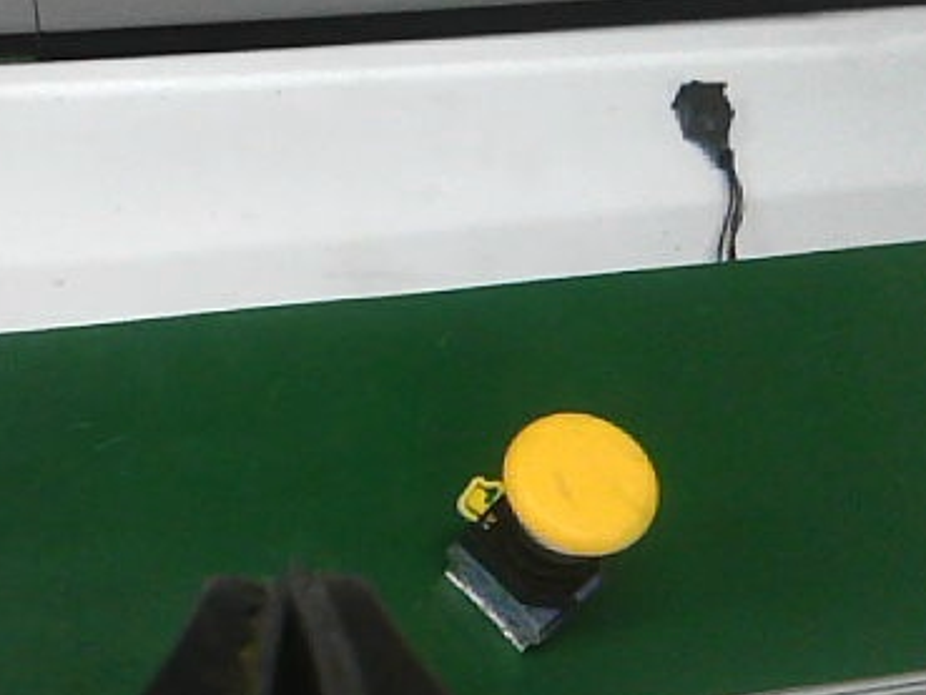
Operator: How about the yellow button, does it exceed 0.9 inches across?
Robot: yes
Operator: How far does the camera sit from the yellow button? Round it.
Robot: 12 inches
